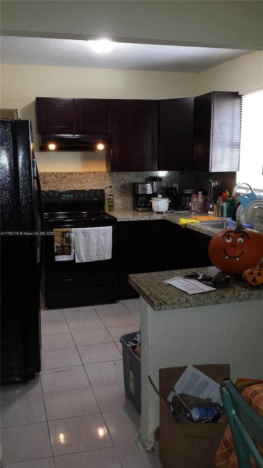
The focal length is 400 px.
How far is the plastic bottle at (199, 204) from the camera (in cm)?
450.0
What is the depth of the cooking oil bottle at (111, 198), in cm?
473.4
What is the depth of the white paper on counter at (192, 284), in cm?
197.2
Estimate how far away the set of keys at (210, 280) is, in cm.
201.8
